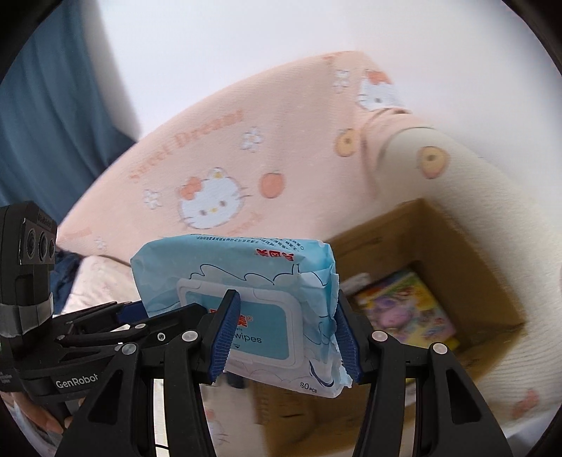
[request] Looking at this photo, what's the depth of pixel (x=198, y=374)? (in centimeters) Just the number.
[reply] 6.1
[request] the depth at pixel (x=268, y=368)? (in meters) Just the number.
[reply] 0.124
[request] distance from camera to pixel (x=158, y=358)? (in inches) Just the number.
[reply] 2.5
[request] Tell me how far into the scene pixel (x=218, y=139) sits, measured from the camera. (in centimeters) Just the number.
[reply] 49.9
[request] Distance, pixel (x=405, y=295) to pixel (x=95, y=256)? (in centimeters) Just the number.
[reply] 98.4
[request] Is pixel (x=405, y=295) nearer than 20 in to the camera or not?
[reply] yes
